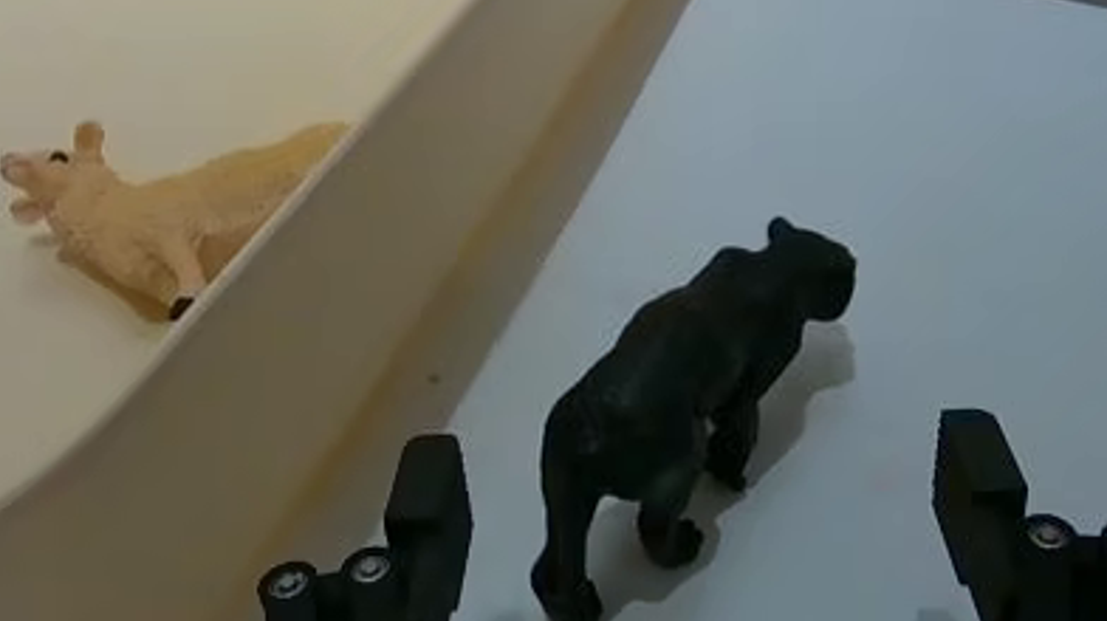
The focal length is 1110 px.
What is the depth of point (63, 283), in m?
0.269
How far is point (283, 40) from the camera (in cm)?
34.3
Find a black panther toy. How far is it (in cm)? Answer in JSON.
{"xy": [679, 393], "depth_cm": 19.2}
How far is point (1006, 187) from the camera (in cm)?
31.5
